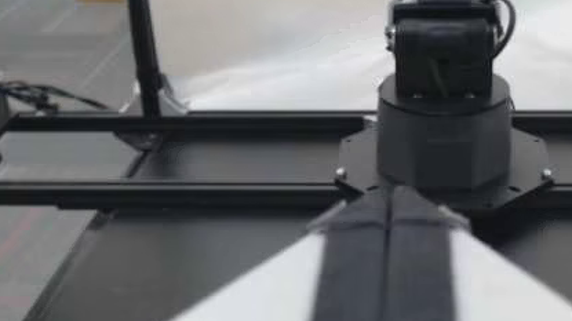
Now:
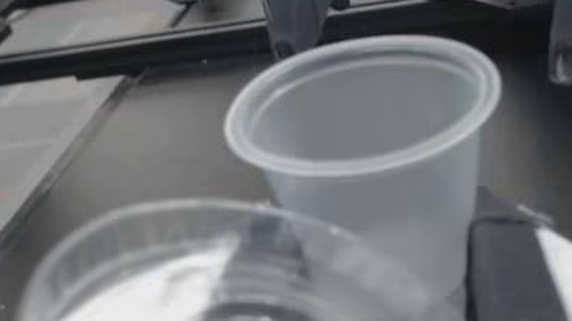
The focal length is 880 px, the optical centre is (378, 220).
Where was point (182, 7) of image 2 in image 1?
[140, 153]
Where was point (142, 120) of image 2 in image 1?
[120, 254]
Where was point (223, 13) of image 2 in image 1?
[175, 166]
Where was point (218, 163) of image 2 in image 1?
[183, 298]
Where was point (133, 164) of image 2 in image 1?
[117, 291]
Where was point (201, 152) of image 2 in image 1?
[170, 287]
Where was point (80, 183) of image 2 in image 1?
[77, 302]
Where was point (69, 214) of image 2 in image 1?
out of view
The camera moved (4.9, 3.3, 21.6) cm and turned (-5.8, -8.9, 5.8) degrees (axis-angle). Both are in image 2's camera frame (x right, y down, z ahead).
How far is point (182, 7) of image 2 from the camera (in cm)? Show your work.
In image 1: (140, 153)
Lens distortion: small
Corrected for the turn = (140, 153) rotated by (5.8, 8.9, -5.8) degrees = (270, 83)
Shift in x = 270 - 182 = 88 px
Pixels from centre = 270 - 378 = -108 px
Depth = (focal length × move right - pixels from centre × move ahead) / shift = (880 × 4.9 - (-108) × 21.6) / 88 = (4312 - (-2332.8)) / 88 = 6644.8 / 88 = 75.5 cm
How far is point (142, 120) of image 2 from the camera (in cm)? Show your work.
In image 1: (120, 254)
Lens distortion: small
Corrected for the turn = (120, 254) rotated by (5.8, 8.9, -5.8) degrees = (263, 183)
Shift in x = 263 - 142 = 121 px
Pixels from centre = 263 - 378 = -115 px
Depth = (focal length × move right - pixels from centre × move ahead) / shift = (880 × 4.9 - (-115) × 21.6) / 121 = (4312 - (-2484)) / 121 = 6796 / 121 = 56.2 cm
